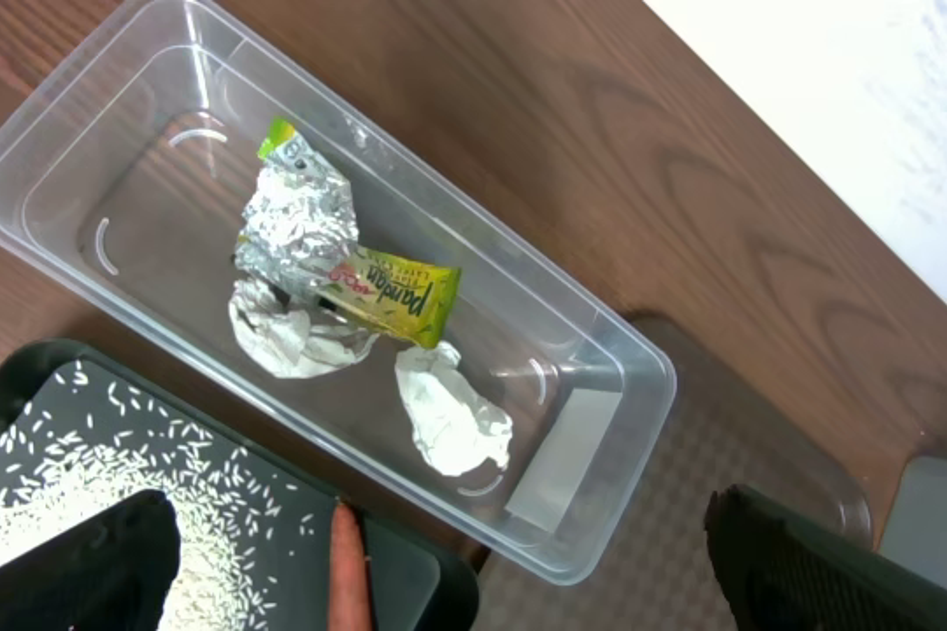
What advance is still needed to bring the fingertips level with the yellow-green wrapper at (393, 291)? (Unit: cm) 22.4 cm along the approach axis.
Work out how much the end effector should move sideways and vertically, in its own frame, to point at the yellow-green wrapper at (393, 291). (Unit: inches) You'd move 1.0 in left and 2.2 in down.
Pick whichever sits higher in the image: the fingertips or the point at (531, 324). The point at (531, 324) is higher in the image.
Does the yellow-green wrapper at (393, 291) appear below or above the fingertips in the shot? In the shot, the yellow-green wrapper at (393, 291) is above the fingertips.
